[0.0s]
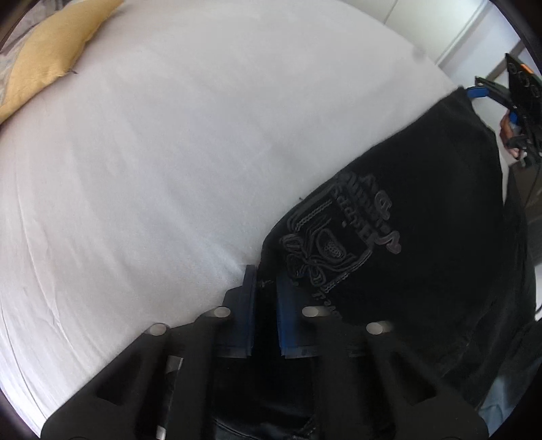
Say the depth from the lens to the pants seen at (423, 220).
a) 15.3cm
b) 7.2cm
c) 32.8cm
a) 15.3cm
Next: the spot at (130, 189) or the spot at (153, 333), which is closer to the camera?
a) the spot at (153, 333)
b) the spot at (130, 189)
a) the spot at (153, 333)
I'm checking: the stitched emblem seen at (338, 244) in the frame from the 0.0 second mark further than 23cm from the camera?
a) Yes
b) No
b) No
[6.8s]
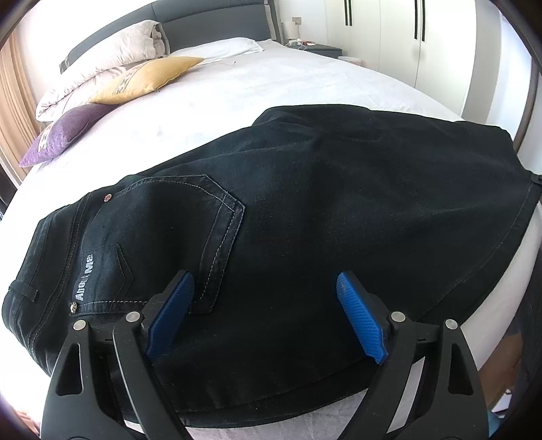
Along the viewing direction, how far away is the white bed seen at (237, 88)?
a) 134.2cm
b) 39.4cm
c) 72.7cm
b) 39.4cm
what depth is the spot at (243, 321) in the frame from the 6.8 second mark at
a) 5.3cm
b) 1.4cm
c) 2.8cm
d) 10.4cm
d) 10.4cm
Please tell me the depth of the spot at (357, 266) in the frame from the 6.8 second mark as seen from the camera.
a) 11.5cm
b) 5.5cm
a) 11.5cm
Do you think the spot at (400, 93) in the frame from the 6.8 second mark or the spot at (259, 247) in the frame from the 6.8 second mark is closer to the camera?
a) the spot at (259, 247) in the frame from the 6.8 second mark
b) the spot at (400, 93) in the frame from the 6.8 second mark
a) the spot at (259, 247) in the frame from the 6.8 second mark
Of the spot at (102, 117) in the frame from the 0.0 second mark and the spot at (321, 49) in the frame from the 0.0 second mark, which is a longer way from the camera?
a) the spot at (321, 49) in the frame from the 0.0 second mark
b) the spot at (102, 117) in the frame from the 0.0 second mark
a) the spot at (321, 49) in the frame from the 0.0 second mark
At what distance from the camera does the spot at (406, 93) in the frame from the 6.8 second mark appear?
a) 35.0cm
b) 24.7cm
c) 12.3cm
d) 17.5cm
a) 35.0cm
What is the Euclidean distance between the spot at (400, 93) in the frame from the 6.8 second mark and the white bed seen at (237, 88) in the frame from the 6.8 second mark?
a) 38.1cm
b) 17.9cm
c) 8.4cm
a) 38.1cm
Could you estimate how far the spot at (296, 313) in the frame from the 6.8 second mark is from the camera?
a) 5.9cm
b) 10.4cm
b) 10.4cm
